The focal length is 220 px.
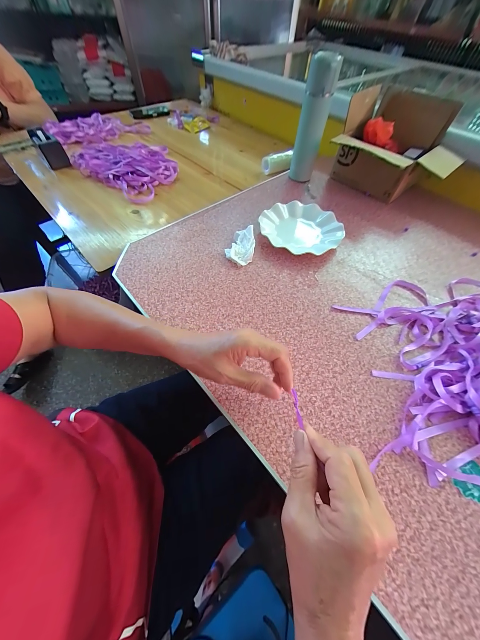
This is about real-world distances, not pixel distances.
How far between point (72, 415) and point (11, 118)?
1.21 meters

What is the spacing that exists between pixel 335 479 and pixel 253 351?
126mm

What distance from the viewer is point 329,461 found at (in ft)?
0.58

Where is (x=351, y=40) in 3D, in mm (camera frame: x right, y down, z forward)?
(633, -1583, 1235)

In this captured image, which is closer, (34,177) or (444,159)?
(444,159)

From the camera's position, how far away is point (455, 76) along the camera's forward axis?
3.615 ft

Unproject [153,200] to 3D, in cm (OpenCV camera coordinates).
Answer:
(-24.9, -34.3, 62.4)

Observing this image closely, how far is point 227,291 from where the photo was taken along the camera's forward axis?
0.42 metres

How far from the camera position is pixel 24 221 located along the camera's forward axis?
3.540 ft

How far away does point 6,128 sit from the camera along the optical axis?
0.88 m

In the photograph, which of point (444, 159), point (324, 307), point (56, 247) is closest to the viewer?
point (324, 307)

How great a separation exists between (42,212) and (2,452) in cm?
128.7

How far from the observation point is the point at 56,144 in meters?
0.67

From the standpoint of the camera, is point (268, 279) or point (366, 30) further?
point (366, 30)

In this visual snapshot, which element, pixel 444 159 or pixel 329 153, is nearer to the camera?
pixel 444 159

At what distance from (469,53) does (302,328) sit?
1.90m

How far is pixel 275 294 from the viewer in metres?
0.42

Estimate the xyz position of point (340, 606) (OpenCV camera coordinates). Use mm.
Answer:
(65, 184, 140)

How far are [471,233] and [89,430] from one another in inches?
35.78

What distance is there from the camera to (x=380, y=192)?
1.903 ft

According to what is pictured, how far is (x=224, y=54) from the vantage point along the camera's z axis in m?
0.89

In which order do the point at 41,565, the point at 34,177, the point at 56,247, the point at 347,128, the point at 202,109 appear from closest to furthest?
the point at 41,565 → the point at 347,128 → the point at 34,177 → the point at 202,109 → the point at 56,247

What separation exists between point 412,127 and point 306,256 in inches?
18.49
